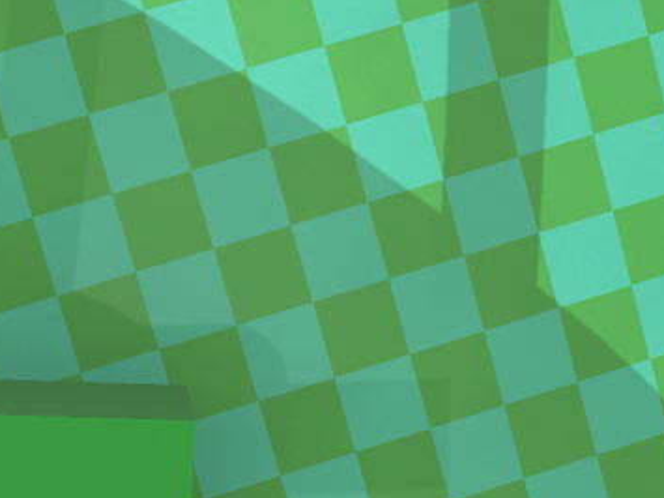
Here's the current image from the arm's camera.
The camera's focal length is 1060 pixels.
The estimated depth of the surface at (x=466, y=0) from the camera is 19 cm.
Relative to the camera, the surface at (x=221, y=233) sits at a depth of 18 cm.
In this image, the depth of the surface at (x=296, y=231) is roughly 18 cm.
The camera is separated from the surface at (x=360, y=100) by 18 cm.
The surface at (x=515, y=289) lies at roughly 19 cm from the camera.
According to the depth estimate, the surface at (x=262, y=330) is 18 cm from the camera.
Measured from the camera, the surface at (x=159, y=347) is 18 cm away.
